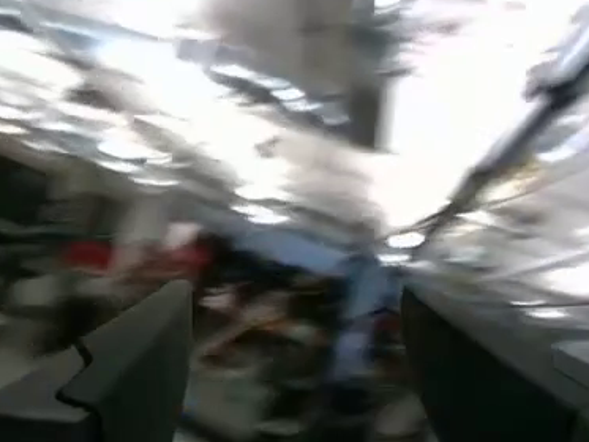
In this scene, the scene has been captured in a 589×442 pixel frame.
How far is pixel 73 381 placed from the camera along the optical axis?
61 millimetres

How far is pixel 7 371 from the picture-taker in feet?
10.09

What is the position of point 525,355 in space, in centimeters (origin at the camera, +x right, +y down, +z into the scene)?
(3.2, 1.9, 7.5)

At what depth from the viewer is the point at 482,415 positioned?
0.08 meters

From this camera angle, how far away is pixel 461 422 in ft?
0.28

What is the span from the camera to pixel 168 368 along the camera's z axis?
8.4cm

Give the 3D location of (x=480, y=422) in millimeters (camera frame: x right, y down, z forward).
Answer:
(28, 30, 80)

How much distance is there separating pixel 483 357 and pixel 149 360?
4.9cm

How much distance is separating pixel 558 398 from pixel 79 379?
58 millimetres

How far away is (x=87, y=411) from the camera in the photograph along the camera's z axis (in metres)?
0.06

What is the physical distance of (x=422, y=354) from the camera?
3.85 inches

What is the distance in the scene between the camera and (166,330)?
0.08 meters

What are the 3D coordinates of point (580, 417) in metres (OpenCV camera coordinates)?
(0.032, 0.022, 0.060)

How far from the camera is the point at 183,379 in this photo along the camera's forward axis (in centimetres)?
9.6
